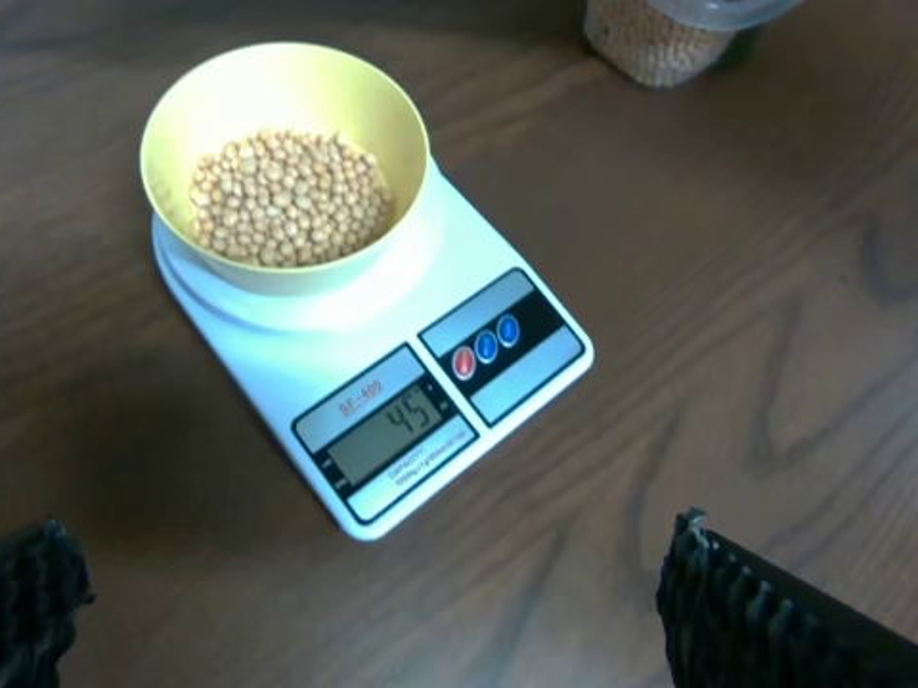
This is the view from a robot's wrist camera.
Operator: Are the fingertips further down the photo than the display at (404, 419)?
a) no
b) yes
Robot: b
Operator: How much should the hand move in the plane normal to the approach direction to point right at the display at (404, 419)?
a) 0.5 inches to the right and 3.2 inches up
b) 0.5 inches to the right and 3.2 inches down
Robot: b
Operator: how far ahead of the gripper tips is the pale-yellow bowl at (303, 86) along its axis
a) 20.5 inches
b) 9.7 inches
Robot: b
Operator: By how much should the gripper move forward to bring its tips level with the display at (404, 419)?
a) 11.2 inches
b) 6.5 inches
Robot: b
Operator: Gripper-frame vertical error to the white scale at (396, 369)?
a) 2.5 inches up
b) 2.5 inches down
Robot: b
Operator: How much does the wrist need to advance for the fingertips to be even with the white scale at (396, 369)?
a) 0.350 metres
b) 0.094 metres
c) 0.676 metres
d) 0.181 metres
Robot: d
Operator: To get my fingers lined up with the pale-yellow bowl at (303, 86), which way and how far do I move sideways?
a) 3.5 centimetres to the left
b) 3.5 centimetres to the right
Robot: a
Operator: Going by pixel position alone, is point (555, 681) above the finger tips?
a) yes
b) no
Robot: b
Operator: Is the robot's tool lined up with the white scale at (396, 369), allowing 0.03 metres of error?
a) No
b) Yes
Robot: a
